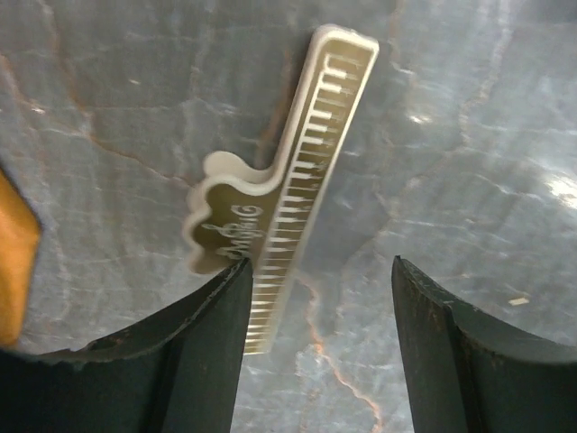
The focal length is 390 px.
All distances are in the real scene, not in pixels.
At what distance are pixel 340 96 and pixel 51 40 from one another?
94 millimetres

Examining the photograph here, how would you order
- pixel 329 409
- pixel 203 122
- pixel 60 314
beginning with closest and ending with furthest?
1. pixel 203 122
2. pixel 60 314
3. pixel 329 409

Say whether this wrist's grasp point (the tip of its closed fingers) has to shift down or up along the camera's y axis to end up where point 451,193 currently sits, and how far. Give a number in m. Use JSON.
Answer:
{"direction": "up", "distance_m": 0.028}

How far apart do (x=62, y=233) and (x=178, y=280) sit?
51 mm

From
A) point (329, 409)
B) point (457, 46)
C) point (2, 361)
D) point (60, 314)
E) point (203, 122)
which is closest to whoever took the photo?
point (2, 361)

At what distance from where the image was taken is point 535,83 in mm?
123

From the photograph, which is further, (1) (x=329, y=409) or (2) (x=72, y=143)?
(1) (x=329, y=409)

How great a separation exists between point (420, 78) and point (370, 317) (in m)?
0.11

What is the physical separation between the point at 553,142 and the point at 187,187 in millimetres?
138

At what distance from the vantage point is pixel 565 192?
143 millimetres

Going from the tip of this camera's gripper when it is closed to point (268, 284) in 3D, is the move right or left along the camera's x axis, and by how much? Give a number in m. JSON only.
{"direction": "left", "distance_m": 0.022}

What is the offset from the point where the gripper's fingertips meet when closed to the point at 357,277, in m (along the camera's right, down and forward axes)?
(0.018, 0.008, 0.023)

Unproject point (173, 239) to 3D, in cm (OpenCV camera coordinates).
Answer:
(-4.8, 1.0, 16.9)

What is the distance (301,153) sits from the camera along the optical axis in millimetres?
142

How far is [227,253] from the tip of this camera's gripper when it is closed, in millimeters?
44

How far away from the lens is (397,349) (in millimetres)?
195

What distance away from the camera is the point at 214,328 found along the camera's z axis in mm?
97

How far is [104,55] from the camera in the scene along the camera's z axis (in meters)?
0.13

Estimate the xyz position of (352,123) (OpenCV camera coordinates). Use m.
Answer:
(0.023, -0.033, 0.136)

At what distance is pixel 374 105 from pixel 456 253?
0.07m

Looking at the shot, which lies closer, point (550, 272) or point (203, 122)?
point (203, 122)

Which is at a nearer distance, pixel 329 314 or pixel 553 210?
pixel 553 210

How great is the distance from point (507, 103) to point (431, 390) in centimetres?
9.8

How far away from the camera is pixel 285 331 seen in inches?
7.59

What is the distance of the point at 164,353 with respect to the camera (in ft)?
0.23

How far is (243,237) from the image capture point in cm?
16.3

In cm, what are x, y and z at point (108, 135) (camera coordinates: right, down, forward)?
(-6.4, -2.9, 14.7)
